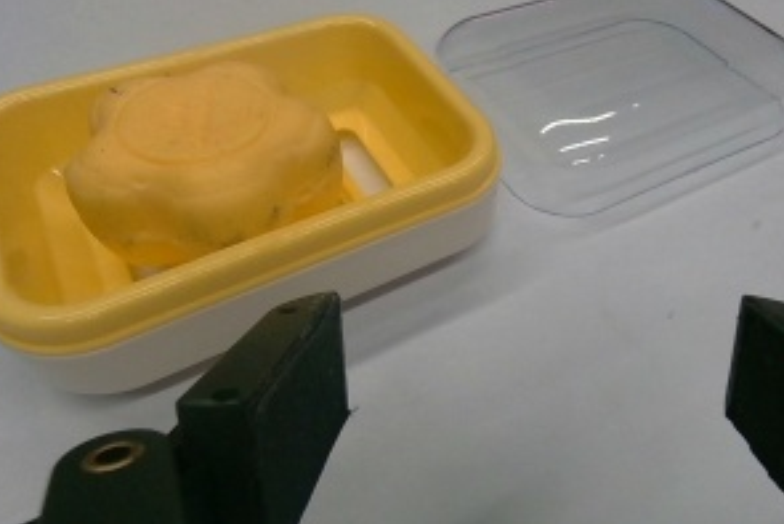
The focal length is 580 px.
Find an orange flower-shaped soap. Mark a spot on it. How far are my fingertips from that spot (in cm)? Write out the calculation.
Where the fingertips would meet: at (530, 336), depth ≈ 11.4 cm
Orange flower-shaped soap: at (203, 144), depth ≈ 13.6 cm
Ahead = object depth − fingertip depth = 13.6 − 11.4 = 2.2 cm
Right of the fingertips ≈ -7.6 cm
Down from the fingertips ≈ -4.4 cm
Distance = √(ahead² + right² + down²) = √(2.2² + (-7.6)² + (-4.4)²) = 9.1 cm
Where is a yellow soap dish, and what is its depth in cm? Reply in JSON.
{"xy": [437, 113], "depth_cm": 17.6}
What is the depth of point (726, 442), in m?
0.150
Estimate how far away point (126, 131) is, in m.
0.137
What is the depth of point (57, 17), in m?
0.247
